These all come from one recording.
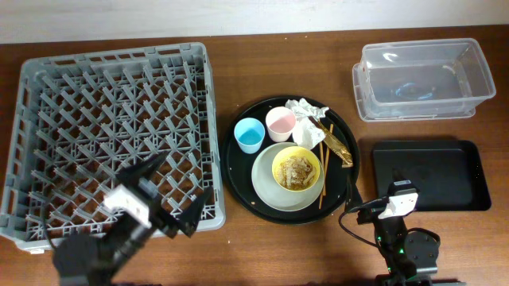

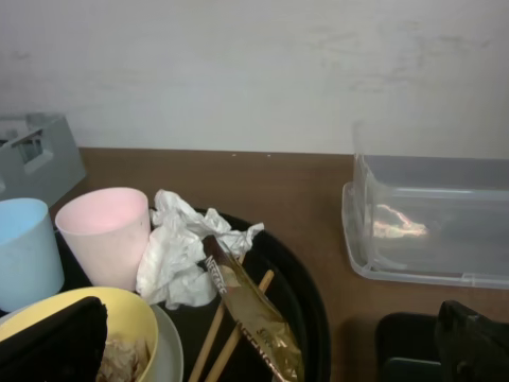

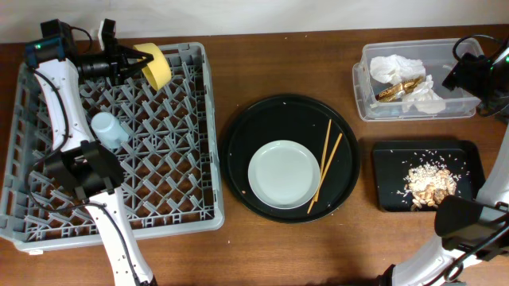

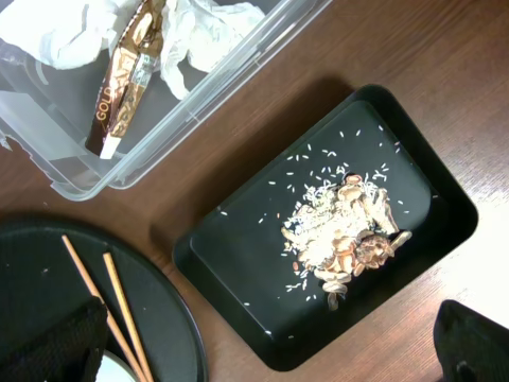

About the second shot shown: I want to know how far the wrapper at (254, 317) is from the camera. About 10.6 inches.
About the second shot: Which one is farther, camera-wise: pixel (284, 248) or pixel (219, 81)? Pixel (219, 81), it's more distant.
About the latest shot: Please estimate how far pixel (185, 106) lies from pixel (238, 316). It's about 9.3 inches.
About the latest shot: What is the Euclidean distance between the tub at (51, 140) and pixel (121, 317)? Around 8.4 inches.
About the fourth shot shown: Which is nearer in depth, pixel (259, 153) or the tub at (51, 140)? It's the tub at (51, 140).
